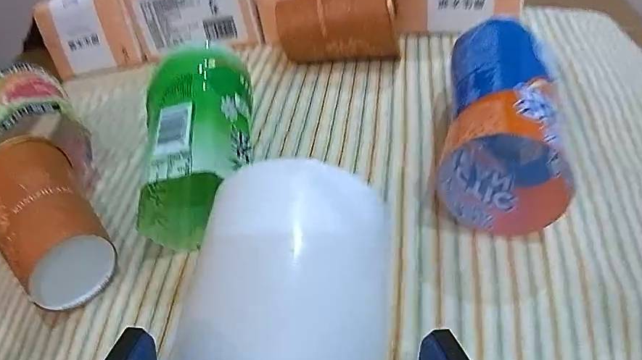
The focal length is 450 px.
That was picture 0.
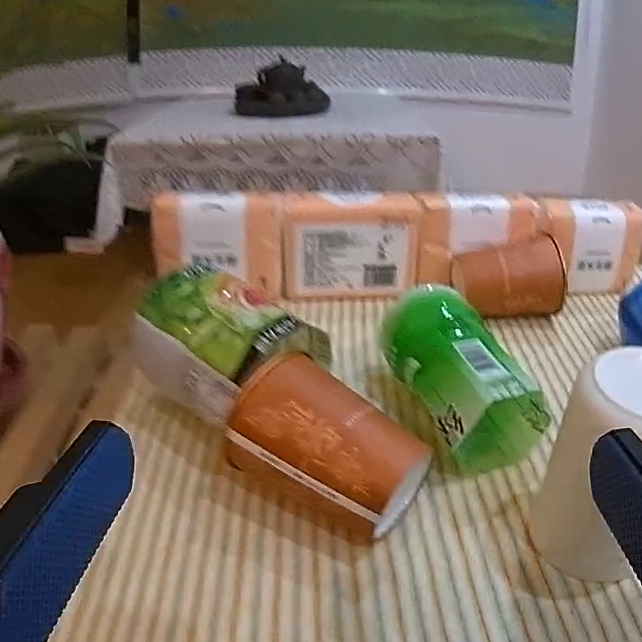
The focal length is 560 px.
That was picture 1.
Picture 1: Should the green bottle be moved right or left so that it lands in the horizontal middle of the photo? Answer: Left.
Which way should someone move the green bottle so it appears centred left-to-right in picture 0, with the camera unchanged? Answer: Right.
